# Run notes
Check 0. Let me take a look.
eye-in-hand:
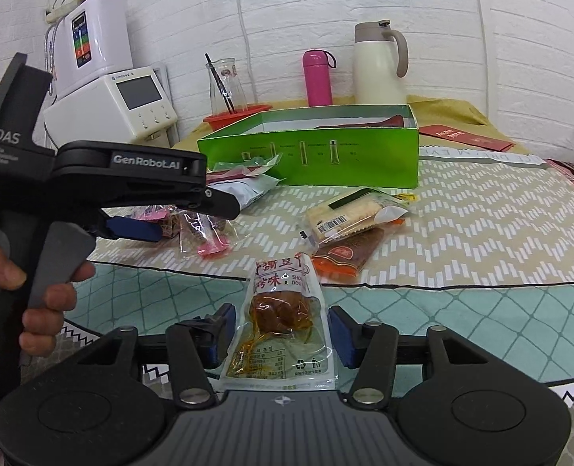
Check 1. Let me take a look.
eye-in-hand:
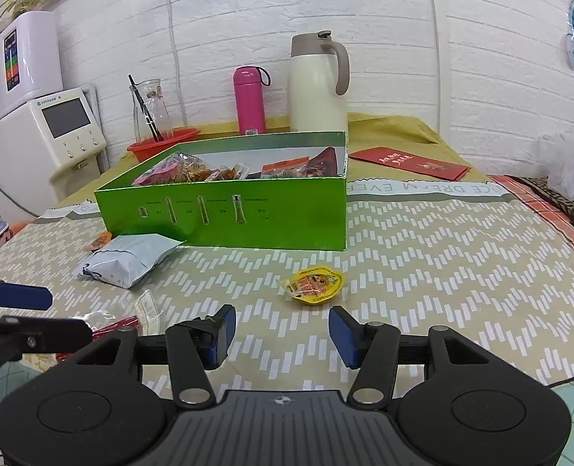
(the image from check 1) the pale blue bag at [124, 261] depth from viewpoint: 231 mm.
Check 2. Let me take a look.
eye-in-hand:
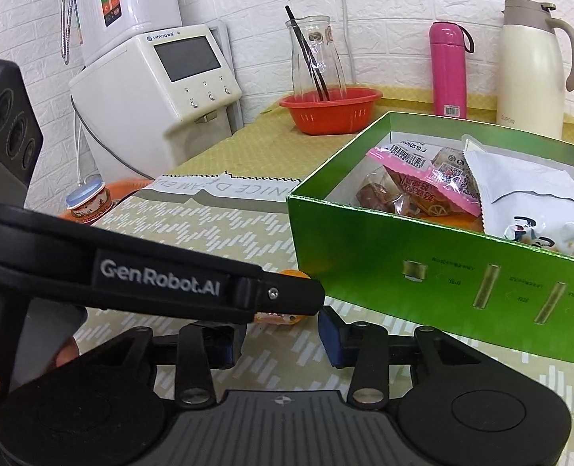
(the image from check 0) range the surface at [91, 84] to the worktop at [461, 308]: 943 mm.
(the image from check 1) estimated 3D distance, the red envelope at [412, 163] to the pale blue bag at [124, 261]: 457 mm.
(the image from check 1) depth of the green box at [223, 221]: 270 mm.
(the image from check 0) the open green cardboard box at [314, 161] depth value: 331 mm.
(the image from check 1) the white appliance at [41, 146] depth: 533 mm.
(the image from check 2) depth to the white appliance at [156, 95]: 497 mm.
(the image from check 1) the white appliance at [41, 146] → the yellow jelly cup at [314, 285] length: 765 mm.
